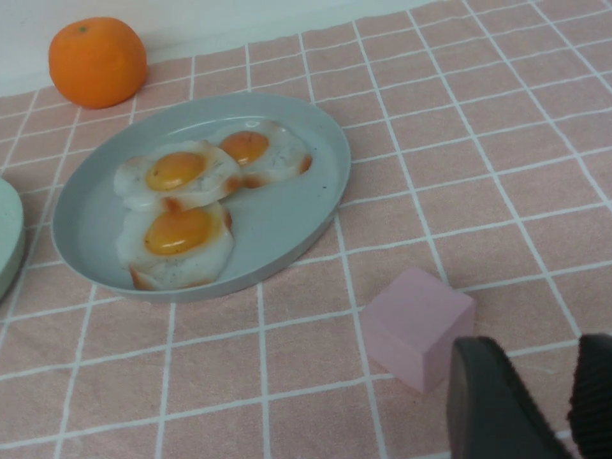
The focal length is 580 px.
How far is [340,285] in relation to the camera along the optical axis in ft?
0.983

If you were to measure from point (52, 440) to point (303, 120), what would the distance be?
0.245m

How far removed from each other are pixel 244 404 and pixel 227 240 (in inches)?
4.00

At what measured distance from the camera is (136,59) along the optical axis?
468 mm

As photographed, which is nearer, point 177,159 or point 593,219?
point 593,219

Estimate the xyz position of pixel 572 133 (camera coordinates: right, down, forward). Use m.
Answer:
(0.161, -0.058, 0.354)

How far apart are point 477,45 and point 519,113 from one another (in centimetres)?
9.8

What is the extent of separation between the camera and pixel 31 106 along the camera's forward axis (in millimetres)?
505

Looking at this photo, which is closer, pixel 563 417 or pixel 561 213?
pixel 563 417

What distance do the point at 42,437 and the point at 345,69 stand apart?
1.086ft

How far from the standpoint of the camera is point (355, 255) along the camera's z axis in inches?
12.32

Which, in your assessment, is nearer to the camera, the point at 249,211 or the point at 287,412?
the point at 287,412

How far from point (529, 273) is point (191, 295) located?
17.0 centimetres

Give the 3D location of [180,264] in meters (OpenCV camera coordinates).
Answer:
(-0.069, 0.019, 0.317)

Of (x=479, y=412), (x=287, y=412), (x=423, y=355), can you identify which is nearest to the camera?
(x=479, y=412)

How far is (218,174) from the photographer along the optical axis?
354 mm

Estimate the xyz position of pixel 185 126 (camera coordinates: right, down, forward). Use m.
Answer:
(-0.088, -0.076, 0.426)

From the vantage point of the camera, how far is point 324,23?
519 millimetres

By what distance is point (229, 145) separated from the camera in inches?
15.32

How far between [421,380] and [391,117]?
0.214 meters

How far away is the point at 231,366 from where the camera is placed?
275 millimetres

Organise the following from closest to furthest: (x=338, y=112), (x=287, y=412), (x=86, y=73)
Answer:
(x=287, y=412) < (x=338, y=112) < (x=86, y=73)

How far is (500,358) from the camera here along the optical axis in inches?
3.90
